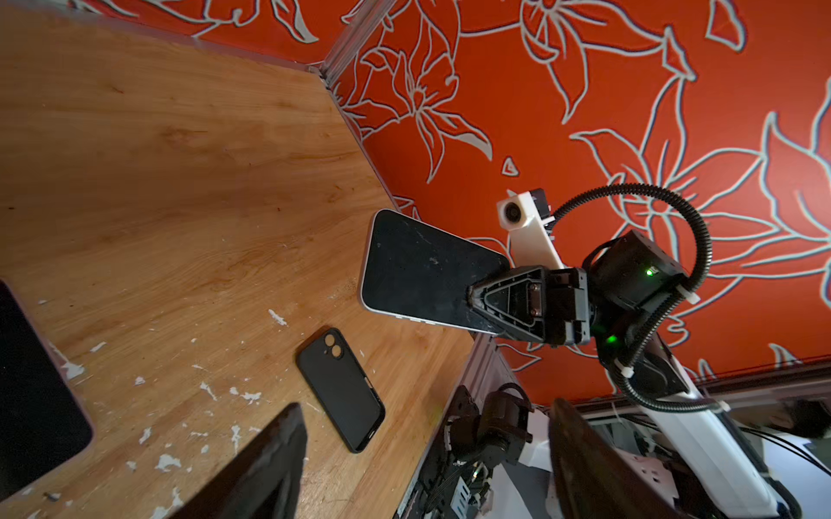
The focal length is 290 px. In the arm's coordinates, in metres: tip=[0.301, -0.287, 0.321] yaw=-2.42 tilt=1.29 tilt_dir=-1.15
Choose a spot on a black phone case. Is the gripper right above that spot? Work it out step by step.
Black phone case: pixel (336, 377)
Going straight down, the gripper lands at: (171, 482)
Error right in the picture ≈ 0.142 m
Error up in the picture ≈ 0.114 m
Picture right, in the arm's axes = (cos(yaw), sin(yaw)) = (cos(-2.42), sin(-2.42)) = (-0.751, -0.661)
Picture up, in the arm's axes = (-sin(yaw), cos(yaw)) = (0.661, -0.751)
Move = error right × picture right + error up × picture up = 0.142 × (-0.751, -0.661) + 0.114 × (0.661, -0.751) = (-0.031, -0.179) m
Goal = tip + move = (0.301, -0.287) + (-0.031, -0.179) = (0.270, -0.466) m
Distance to move = √((-0.031)² + (-0.179)²) = 0.182 m
Lined up (within 0.02 m)? 0.182 ≥ 0.02, so no
